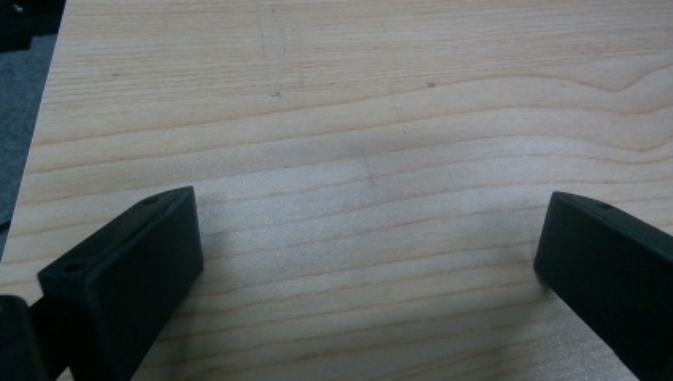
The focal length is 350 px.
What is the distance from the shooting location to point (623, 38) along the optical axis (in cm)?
13.8

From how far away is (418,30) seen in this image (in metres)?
0.14

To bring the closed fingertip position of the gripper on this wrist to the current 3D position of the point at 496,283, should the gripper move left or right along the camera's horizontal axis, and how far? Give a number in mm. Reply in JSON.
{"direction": "right", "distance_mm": 36}

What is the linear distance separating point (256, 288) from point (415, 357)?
4.7 centimetres

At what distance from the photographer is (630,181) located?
4.45 inches

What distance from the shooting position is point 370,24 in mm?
142

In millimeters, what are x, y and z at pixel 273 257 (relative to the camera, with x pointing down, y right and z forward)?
(20, -19, 102)

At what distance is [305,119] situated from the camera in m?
0.12

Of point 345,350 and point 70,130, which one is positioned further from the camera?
point 70,130

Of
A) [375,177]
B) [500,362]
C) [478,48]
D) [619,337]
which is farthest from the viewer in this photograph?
[478,48]

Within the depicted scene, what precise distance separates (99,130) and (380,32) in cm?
11.2

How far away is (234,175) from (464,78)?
9.2 cm

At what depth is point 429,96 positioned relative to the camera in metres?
0.13

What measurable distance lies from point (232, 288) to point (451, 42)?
0.402ft

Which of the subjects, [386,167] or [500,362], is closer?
[500,362]

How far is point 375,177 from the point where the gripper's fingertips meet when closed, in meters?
0.007

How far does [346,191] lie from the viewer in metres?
0.11

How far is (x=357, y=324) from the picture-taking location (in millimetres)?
94

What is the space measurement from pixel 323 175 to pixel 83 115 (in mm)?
89

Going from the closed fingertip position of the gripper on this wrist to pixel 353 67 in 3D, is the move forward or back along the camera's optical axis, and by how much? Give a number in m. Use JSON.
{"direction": "forward", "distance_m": 0.021}

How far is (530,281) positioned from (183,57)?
14.4 centimetres

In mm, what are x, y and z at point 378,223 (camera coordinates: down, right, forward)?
(10, 13, 106)

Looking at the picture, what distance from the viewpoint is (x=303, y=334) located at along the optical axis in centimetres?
9.3

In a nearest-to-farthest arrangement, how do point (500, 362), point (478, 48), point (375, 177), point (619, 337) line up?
point (619, 337) → point (500, 362) → point (375, 177) → point (478, 48)

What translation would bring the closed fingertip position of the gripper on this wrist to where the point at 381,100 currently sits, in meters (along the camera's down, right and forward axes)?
(-0.035, 0.007, 0.014)

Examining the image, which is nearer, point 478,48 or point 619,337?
point 619,337

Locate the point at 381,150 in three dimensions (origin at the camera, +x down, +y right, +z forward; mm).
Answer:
(-14, 15, 117)
